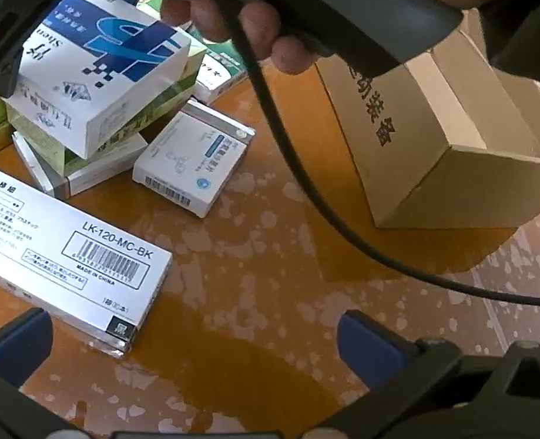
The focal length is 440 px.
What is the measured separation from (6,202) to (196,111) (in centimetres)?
16.5

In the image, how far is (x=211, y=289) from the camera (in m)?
0.29

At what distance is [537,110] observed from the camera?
1.408 feet

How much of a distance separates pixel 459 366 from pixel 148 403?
0.20 m

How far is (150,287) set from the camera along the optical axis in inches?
9.78

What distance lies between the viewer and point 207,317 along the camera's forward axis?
0.913 ft

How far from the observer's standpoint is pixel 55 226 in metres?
0.25

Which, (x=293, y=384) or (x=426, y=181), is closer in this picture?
(x=293, y=384)

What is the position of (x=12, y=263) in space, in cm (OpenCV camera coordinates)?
(-14.9, 2.7, 22.4)

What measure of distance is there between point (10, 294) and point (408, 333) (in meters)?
0.28

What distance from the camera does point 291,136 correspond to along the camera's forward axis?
389 millimetres

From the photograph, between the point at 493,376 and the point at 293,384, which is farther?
the point at 293,384

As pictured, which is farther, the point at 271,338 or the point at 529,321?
the point at 529,321

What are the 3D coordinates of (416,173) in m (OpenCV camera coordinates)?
(0.110, -0.033, 0.315)

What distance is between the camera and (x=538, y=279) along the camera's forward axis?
0.41m

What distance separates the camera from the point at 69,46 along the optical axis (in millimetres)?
214

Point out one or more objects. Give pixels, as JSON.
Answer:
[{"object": "brown carton", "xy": [454, 142]}]

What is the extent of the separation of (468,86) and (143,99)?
1.462 ft
